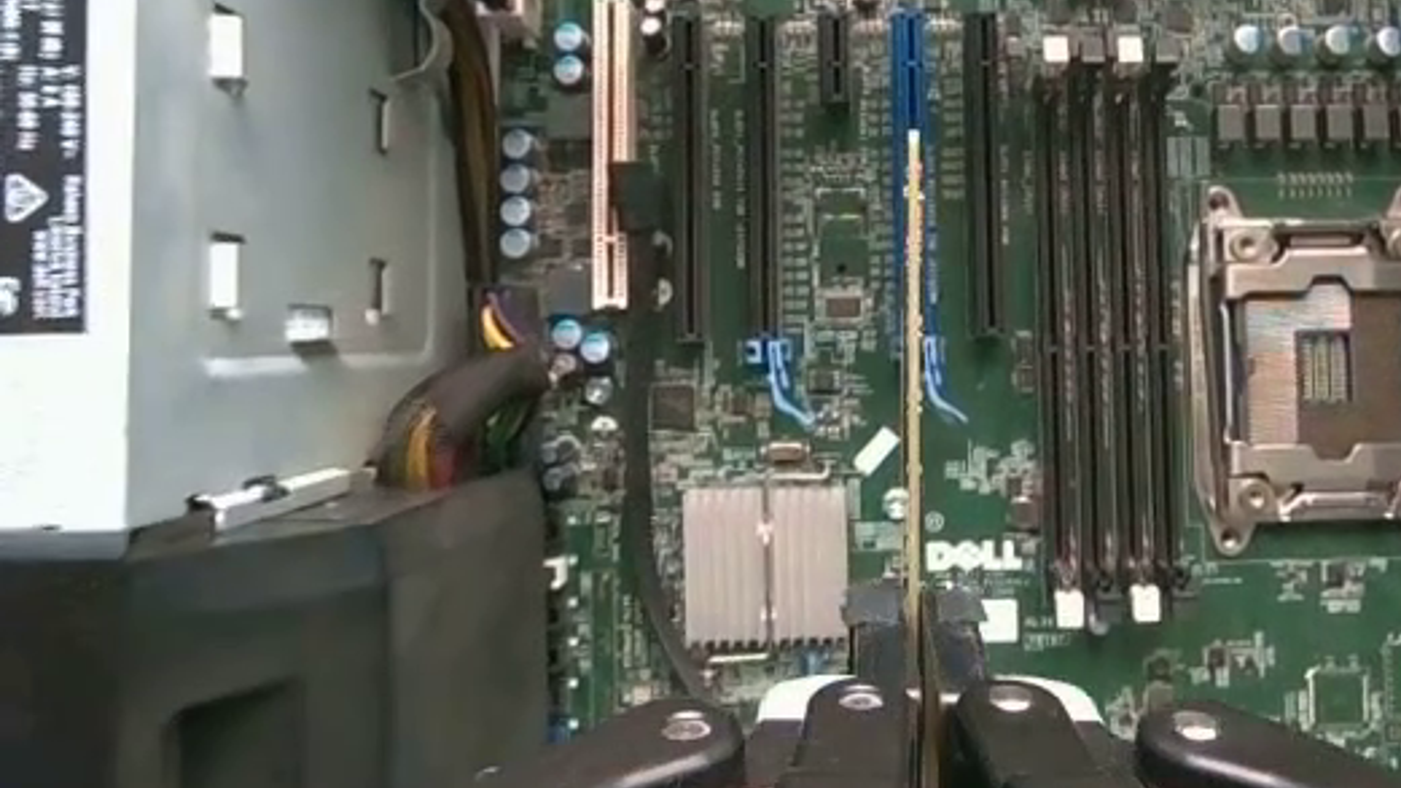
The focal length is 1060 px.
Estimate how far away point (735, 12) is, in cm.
30.2
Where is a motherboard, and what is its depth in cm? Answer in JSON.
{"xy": [1251, 412], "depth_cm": 29.5}
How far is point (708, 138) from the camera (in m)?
0.30
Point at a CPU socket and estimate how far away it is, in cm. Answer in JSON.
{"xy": [1324, 334], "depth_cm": 29.6}
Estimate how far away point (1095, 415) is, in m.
0.29
